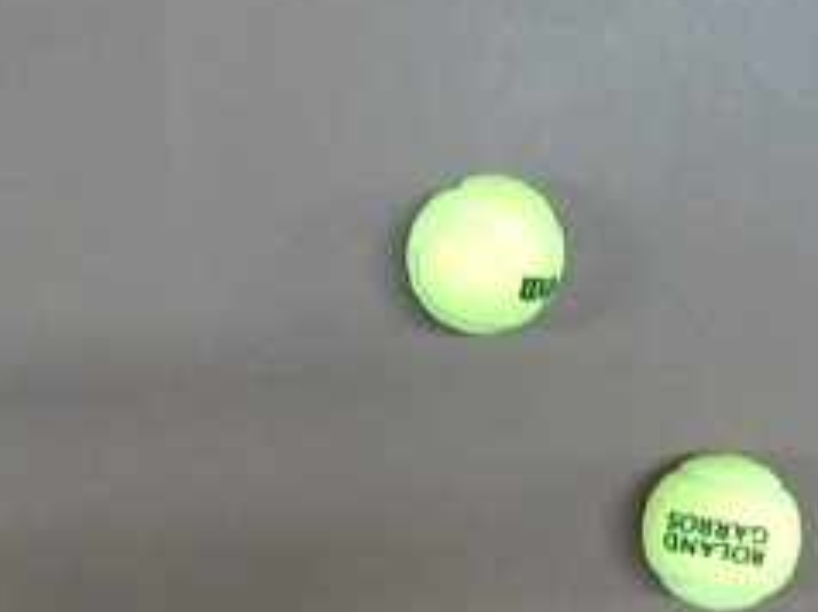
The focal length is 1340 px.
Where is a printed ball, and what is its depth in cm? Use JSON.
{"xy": [723, 538], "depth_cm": 56.3}
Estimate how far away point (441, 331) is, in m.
0.616
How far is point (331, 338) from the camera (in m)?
0.619
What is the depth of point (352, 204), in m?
0.608
